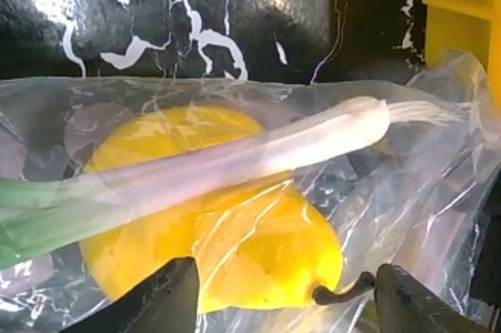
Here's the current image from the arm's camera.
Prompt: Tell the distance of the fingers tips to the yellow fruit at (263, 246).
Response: 1.0 inches.

